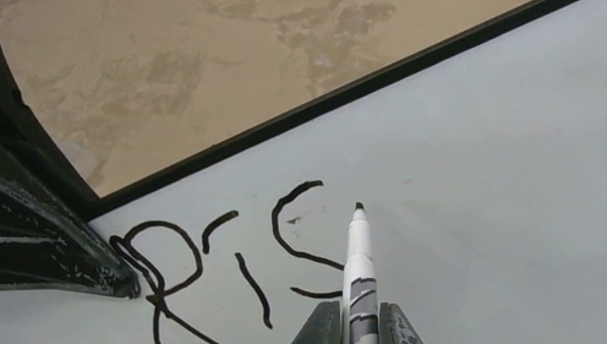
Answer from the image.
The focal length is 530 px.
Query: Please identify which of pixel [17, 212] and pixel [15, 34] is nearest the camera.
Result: Pixel [17, 212].
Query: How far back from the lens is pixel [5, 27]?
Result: 77.2 centimetres.
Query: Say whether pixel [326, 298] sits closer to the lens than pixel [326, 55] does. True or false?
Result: True.
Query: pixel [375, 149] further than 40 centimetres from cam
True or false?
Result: False.
